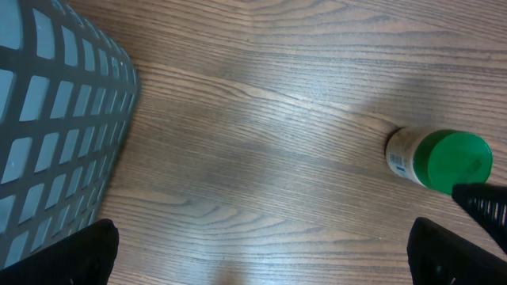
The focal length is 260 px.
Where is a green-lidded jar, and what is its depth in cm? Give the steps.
Position in the image: (440, 157)
Opposite edges: (433, 188), (443, 129)
Size in pixels = √((443 − 433)² + (188 − 129)²) = 60 px
Physical size ≈ 6.1 cm
Depth = focal length × physical size / size in pixels = 260 × 6.1 / 60 = 26.4 cm
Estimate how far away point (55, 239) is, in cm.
21.8
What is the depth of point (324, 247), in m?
0.351
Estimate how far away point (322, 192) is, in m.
0.342
